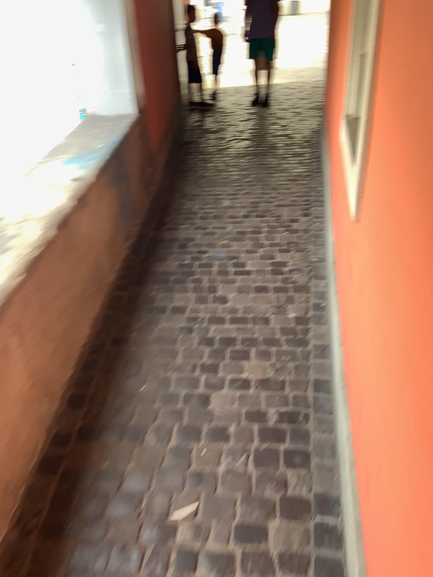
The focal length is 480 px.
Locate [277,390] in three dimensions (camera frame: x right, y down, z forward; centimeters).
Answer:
(25, 44, 196)

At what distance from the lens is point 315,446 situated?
1.70 metres

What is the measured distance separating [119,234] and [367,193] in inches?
76.2

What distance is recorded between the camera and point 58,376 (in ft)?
6.33

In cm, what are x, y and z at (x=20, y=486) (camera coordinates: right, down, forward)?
(-65, 68, 160)

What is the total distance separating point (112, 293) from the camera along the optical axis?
269 centimetres

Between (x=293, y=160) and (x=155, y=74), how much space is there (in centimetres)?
157

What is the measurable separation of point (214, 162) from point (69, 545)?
3.76 m

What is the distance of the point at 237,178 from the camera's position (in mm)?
4211

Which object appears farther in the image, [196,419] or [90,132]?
[90,132]

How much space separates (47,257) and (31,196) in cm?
58

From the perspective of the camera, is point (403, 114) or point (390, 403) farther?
point (390, 403)

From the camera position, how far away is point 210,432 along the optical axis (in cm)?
179

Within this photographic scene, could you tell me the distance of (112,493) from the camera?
1.58 metres

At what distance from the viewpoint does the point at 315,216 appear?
340cm

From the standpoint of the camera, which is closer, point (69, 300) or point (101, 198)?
point (69, 300)

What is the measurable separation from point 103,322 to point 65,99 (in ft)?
7.41

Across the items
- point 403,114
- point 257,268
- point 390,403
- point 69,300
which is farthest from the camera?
point 257,268

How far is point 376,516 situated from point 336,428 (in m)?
0.72

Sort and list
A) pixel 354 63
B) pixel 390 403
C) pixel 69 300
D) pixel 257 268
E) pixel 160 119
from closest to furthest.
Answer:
pixel 390 403 → pixel 354 63 → pixel 69 300 → pixel 257 268 → pixel 160 119

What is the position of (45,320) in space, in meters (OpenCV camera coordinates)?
(-0.65, 0.14, 1.82)

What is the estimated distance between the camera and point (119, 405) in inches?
75.9

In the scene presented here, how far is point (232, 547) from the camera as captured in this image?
140cm
